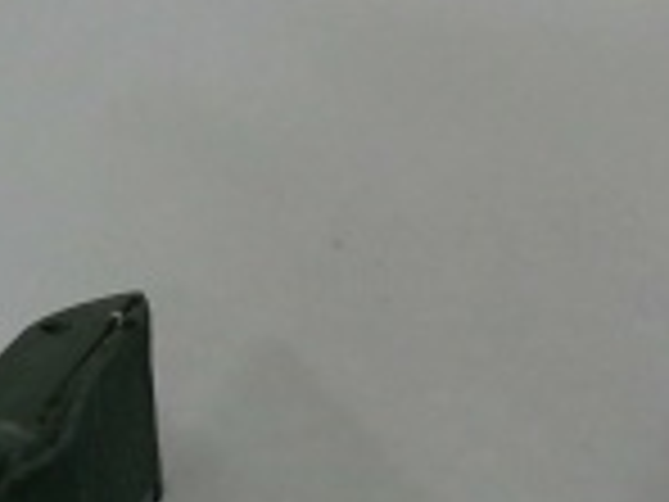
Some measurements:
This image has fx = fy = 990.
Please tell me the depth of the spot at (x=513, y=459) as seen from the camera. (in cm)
The camera is 11 centimeters from the spot at (x=513, y=459).

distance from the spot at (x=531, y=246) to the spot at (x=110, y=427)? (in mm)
Around 61 millimeters, point to point.

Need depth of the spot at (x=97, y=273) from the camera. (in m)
The depth is 0.12 meters.

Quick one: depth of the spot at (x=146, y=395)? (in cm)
Around 9 centimeters.

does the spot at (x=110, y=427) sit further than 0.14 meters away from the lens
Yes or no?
no

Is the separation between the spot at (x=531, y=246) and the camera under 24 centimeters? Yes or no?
yes

